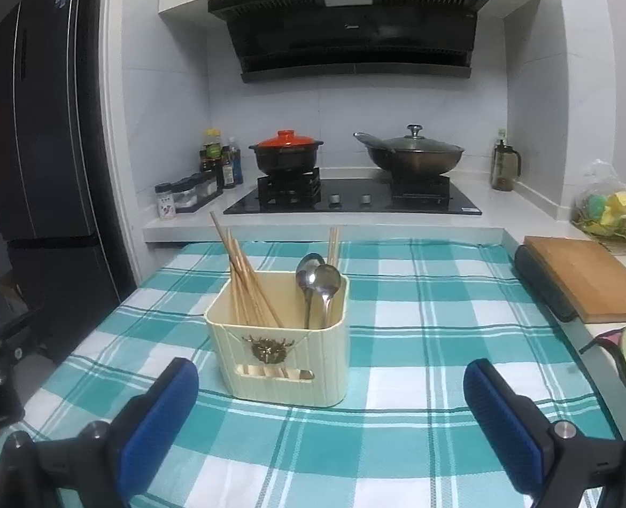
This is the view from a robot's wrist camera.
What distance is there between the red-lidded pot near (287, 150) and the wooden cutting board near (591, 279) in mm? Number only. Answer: 873
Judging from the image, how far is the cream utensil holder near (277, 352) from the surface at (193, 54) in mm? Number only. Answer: 1247
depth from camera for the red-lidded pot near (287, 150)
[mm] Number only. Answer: 979
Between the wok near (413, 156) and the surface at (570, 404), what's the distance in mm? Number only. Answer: 739
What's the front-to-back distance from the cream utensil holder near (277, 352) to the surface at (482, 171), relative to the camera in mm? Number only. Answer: 857
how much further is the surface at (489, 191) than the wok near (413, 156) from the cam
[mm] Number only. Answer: 182
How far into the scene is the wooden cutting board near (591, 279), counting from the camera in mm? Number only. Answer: 422
